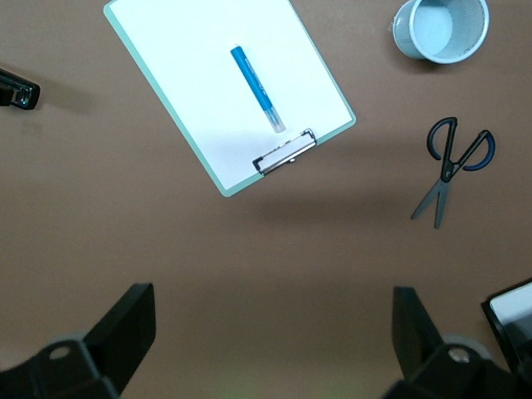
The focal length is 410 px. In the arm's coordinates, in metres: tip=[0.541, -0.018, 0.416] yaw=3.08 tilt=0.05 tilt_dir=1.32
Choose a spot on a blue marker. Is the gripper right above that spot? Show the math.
Blue marker: at (237, 52)
Going straight down, the gripper lands at: (296, 143)
Gap right in the image ≈ -0.077 m
Gap up in the image ≈ 0.125 m
Image right, in the arm's axes = (cos(yaw), sin(yaw)) = (cos(3.08), sin(3.08)) = (-0.998, 0.062)
Image up, in the arm's axes = (-sin(yaw), cos(yaw)) = (-0.062, -0.998)
Move = gap right × image right + gap up × image up = -0.077 × (-0.998, 0.062) + 0.125 × (-0.062, -0.998) = (0.069, -0.130) m
Target = tip + move = (0.541, -0.018) + (0.069, -0.130) = (0.610, -0.148) m
Distance to move = √(0.069² + (-0.130)²) = 0.147 m
Lined up (within 0.02 m)? 0.147 ≥ 0.02, so no
